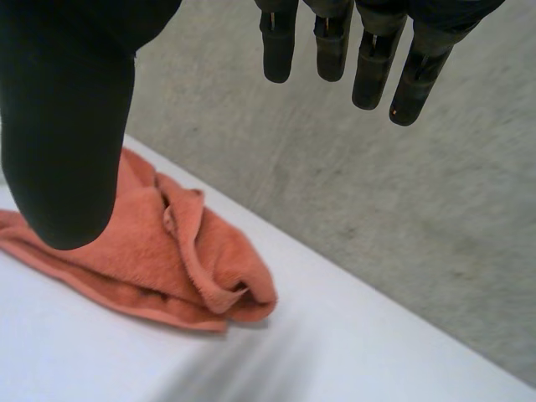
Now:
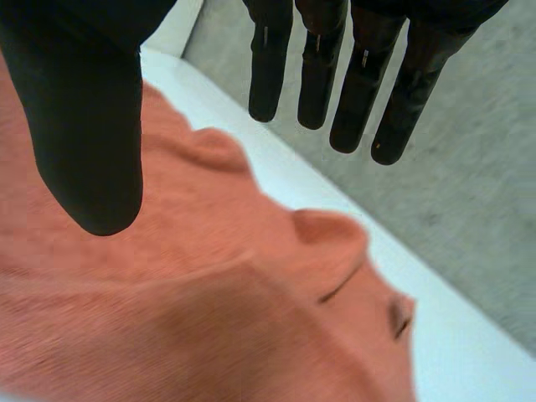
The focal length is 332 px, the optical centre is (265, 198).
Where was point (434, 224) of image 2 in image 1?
[352, 237]
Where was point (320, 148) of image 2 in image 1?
[239, 184]
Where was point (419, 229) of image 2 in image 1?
[341, 245]
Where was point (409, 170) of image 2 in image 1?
[322, 193]
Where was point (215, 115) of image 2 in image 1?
hidden
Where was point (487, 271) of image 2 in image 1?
[403, 271]
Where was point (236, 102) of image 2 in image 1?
[149, 149]
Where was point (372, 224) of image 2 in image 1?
[299, 249]
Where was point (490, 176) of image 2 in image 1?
[388, 188]
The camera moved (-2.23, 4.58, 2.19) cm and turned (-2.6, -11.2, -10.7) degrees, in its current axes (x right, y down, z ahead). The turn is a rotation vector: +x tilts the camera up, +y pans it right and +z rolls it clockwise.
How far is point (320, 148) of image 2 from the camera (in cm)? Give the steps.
In image 1: (239, 184)
Lens distortion: small
Without the rotation = (239, 184) rotated by (2.6, 11.2, 10.7) degrees = (308, 170)
Parallax in y = 170 − 148 = 22 px
Pixels from centre = 170 − 198 = -28 px
Depth = (focal length × move down − pixels from centre × move ahead) ÷ parallax = (332 × 4.58 − (-28) × 2.19) ÷ 22 = (1520.56 − (-61.32)) ÷ 22 = 1581.88 ÷ 22 = 71.9 cm
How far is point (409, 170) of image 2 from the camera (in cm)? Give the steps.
In image 1: (322, 193)
Lens distortion: small
Without the rotation = (322, 193) rotated by (2.6, 11.2, 10.7) degrees = (393, 195)
Parallax in y = 195 − 170 = 25 px
Pixels from centre = 195 − 198 = -3 px
Depth = (focal length × move down − pixels from centre × move ahead) ÷ parallax = (332 × 4.58 − (-3) × 2.19) ÷ 25 = (1520.56 − (-6.57)) ÷ 25 = 1527.13 ÷ 25 = 61.1 cm
